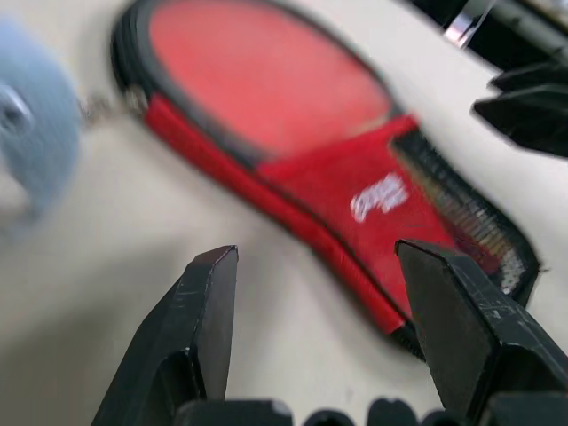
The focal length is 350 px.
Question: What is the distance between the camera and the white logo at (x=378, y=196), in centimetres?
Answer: Its depth is about 18.6 centimetres.

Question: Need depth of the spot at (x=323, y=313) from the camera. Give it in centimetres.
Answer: Roughly 14.6 centimetres from the viewpoint.

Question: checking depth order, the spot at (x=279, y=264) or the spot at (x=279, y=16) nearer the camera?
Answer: The closer one is the spot at (x=279, y=264).

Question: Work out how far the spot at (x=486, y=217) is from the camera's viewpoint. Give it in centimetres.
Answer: I'd say 22.7 centimetres.

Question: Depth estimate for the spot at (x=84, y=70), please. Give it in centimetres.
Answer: The camera is 15.1 centimetres from the spot at (x=84, y=70).

